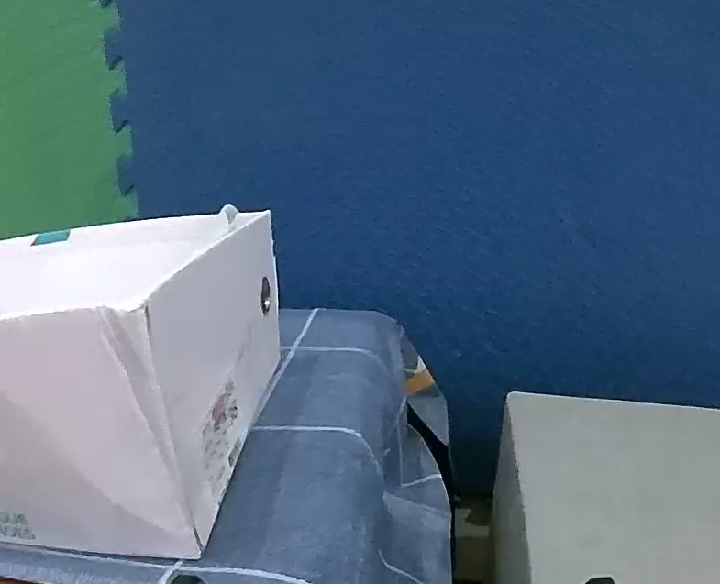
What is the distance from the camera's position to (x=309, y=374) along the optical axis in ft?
1.27

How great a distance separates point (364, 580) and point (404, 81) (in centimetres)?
43.2

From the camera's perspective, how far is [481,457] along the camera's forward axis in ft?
1.95

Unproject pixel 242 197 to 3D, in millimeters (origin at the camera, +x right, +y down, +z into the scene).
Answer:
(-120, -100, 570)

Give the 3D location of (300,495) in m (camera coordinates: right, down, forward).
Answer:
(-0.029, 0.095, 0.254)

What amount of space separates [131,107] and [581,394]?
0.57 m

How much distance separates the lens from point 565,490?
305 millimetres

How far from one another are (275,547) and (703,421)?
0.35 m

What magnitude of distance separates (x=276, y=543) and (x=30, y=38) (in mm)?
652

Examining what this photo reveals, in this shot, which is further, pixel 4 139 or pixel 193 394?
pixel 4 139

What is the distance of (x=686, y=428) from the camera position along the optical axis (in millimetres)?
372

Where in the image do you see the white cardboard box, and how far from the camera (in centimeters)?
(36, 398), 19.1 centimeters

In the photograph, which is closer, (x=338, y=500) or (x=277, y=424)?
(x=338, y=500)

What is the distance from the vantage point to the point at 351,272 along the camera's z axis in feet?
1.86

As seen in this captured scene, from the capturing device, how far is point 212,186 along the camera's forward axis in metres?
0.57

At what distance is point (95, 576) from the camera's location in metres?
0.19

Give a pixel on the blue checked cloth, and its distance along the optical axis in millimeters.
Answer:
[329, 490], 261 millimeters

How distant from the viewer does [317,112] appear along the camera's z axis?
529 mm

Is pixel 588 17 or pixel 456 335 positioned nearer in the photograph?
pixel 588 17
